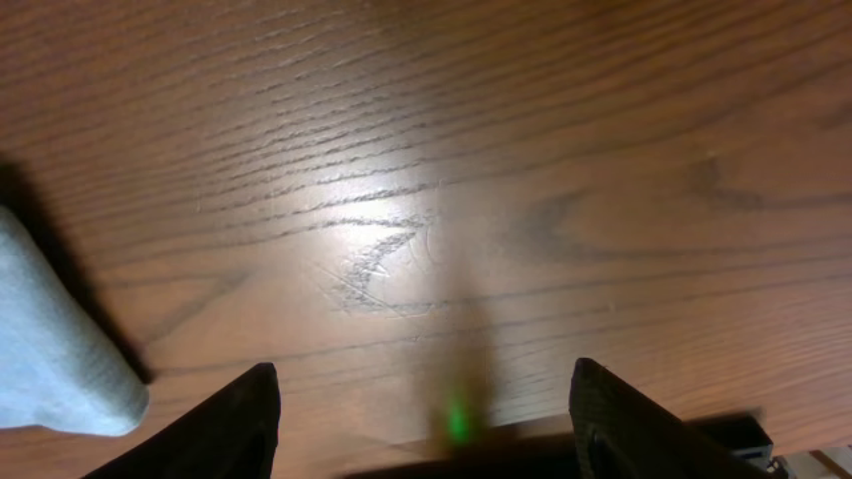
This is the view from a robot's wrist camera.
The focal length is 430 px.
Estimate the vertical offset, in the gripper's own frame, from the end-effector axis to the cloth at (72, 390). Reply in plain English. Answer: Go 8.2 cm down.
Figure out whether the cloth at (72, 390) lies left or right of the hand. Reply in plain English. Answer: From what I can see, left.
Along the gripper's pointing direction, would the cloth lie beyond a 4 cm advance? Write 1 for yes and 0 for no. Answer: 1
